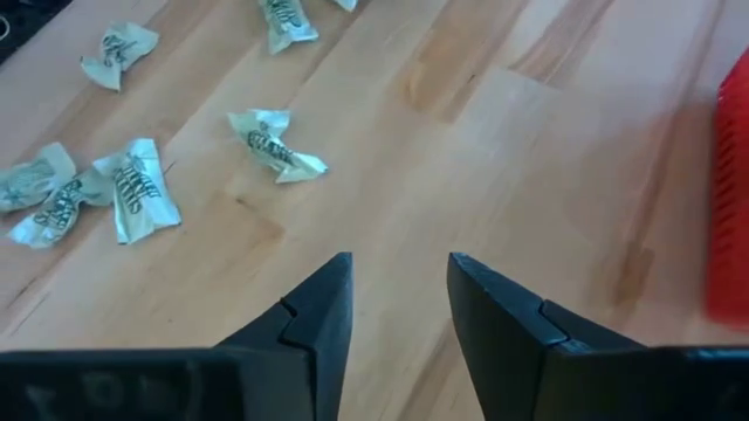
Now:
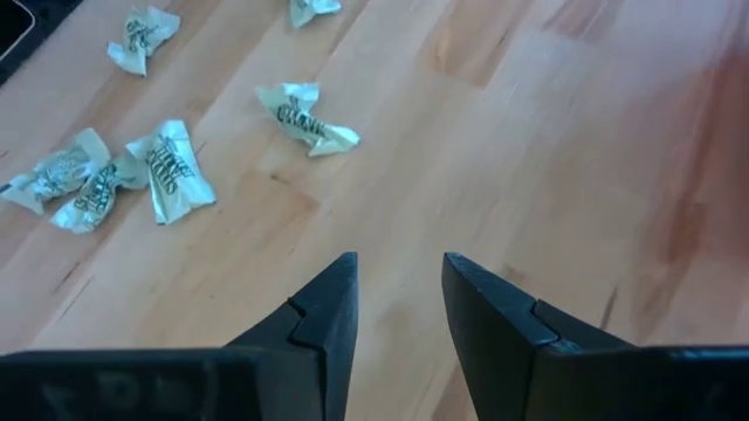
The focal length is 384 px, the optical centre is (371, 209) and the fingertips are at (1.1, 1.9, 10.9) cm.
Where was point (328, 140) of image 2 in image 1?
[296, 168]
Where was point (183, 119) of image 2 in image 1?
[153, 138]
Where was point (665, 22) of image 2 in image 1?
[624, 70]
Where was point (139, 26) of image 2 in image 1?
[117, 41]
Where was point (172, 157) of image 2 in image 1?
[139, 176]
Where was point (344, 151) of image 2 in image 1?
[311, 179]
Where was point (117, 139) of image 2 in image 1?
[84, 155]
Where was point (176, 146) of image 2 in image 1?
[144, 165]
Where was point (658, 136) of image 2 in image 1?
[613, 181]
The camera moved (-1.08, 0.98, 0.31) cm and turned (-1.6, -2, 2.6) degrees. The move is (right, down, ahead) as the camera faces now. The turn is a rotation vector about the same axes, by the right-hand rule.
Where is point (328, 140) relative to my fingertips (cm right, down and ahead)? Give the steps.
In image 1: (296, 168)
Lens distortion: small
Corrected for the turn = (296, 168) rotated by (1.6, 2, -2.6) degrees = (308, 161)
Disparity in y = 161 - 140 = 21 px
Pixels from centre = 161 - 209 = -48 px
Depth = (focal length × move down - pixels from centre × move ahead) / disparity = (384 × 0.98 - (-48) × 0.31) / 21 = (376.32 - (-14.88)) / 21 = 391.2 / 21 = 18.6 cm
Right of the camera = (x - centre x) × depth / focal length = (328 - 371) × 18.6 / 384 = -2.1 cm
Down from the camera = (y - centre y) × depth / focal length = (140 - 209) × 18.6 / 384 = -3.3 cm
Offset = (right, down, depth) - fingertips = (-2.1, -3.3, 18.6) - (1.1, 1.9, 10.9) = (-3.2, -5.2, 7.7) cm
Between the fingers? no
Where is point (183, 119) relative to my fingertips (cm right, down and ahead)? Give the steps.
In image 1: (153, 138)
Lens distortion: small
Corrected for the turn = (153, 138) rotated by (1.6, 2, -2.6) degrees = (166, 138)
Disparity in y = 138 - 119 = 19 px
Pixels from centre = 138 - 209 = -71 px
Depth = (focal length × move down - pixels from centre × move ahead) / disparity = (384 × 0.98 - (-71) × 0.31) / 19 = (376.32 - (-22.01)) / 19 = 398.33 / 19 = 21.0 cm
Right of the camera ≈ -10.4 cm
Down from the camera ≈ -4.9 cm
Offset = (right, down, depth) - fingertips = (-10.4, -4.9, 21.0) - (1.1, 1.9, 10.9) = (-11.5, -6.8, 10.1) cm
Between the fingers? no
